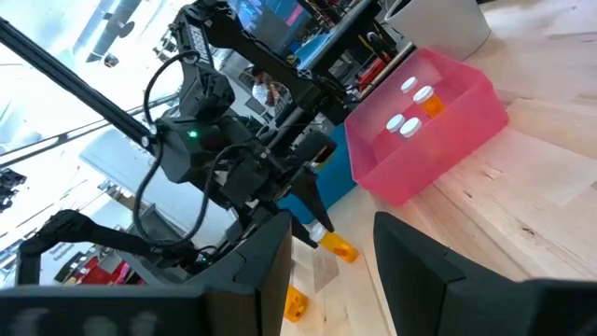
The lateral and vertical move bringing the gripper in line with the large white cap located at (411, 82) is 16.7 cm to the right and 1.7 cm up.
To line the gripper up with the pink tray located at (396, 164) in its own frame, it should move 10.9 cm to the right and 7.0 cm down.
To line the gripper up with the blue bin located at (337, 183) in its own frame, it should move 5.7 cm to the right and 15.9 cm down.
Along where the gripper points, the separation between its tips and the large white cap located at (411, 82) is 39.4 cm.
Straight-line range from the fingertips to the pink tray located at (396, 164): 28.3 cm.
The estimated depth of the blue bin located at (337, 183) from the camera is 53.9 cm.
